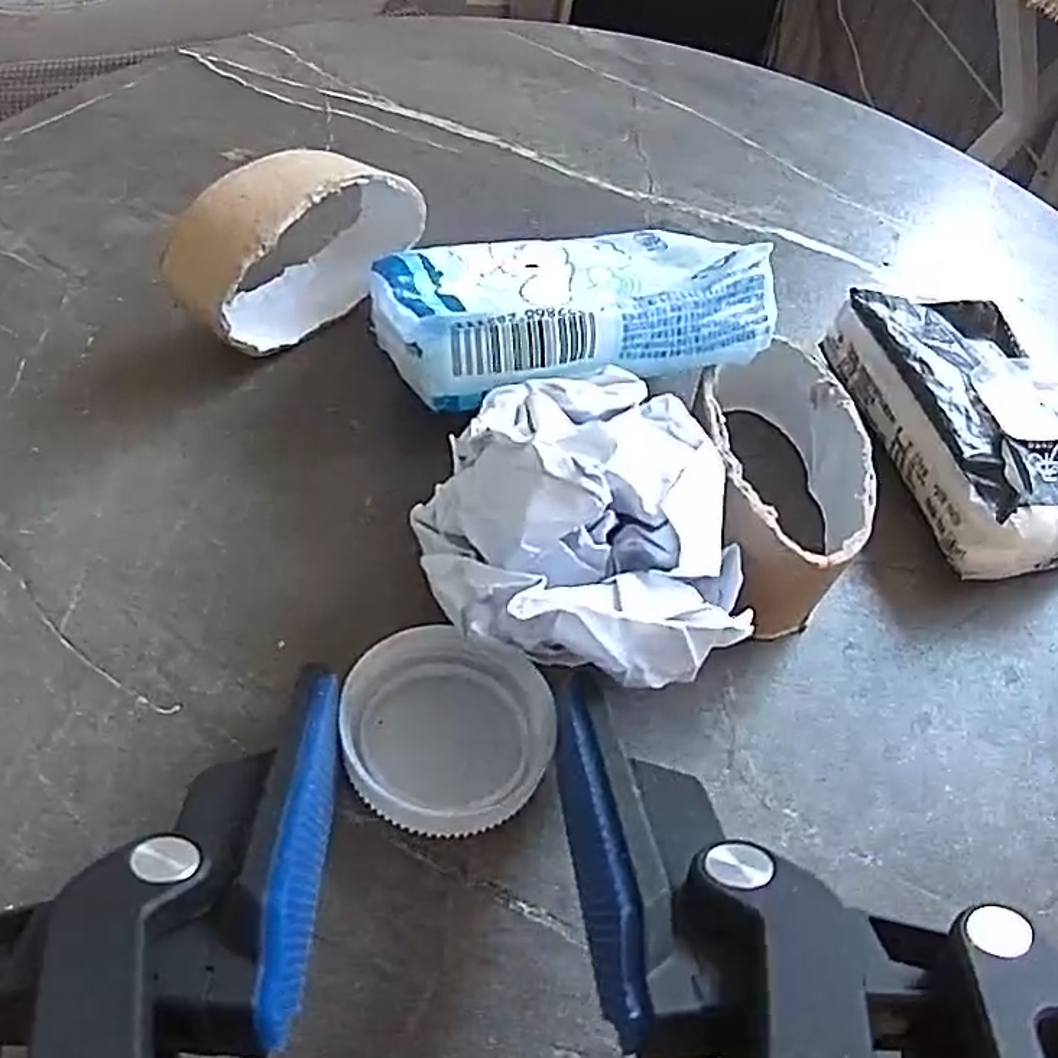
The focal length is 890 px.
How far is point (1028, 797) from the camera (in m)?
0.128
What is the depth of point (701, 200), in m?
0.254
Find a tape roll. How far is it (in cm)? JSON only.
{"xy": [240, 218], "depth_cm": 15.8}
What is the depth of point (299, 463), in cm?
16.4
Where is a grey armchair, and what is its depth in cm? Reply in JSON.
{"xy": [0, 23], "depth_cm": 76.6}
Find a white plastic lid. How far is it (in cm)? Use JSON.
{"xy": [450, 727], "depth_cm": 12.3}
